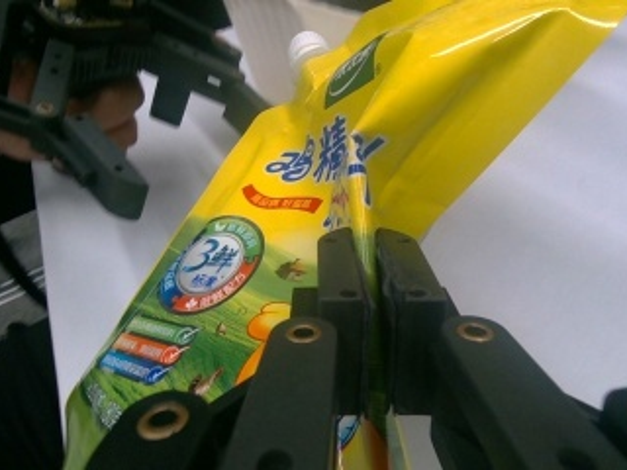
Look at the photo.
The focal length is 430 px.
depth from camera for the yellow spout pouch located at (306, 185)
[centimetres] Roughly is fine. 16 centimetres
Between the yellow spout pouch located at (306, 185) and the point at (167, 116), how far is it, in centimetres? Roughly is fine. 12 centimetres
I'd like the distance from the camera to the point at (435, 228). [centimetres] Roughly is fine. 21 centimetres
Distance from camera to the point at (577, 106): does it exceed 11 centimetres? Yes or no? yes
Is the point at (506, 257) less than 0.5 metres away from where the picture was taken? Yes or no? yes
